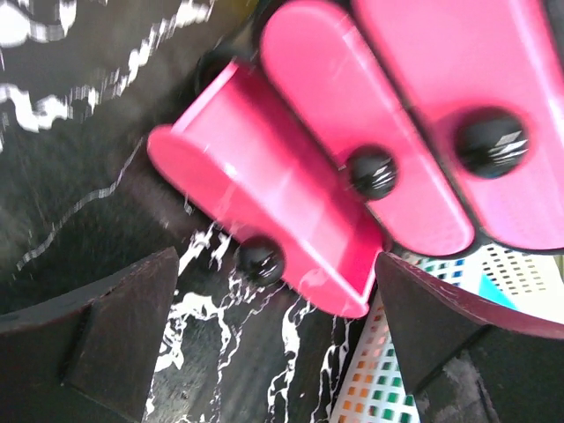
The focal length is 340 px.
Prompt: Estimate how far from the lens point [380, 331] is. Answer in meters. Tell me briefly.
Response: The depth is 0.274 meters.

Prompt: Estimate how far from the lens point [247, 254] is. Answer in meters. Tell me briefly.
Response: The depth is 0.195 meters.

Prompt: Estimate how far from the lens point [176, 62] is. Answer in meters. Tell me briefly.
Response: The depth is 0.223 meters.

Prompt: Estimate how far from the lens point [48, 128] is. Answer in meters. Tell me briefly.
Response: The depth is 0.171 meters.

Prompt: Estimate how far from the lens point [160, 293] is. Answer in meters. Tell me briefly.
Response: The depth is 0.127 meters.

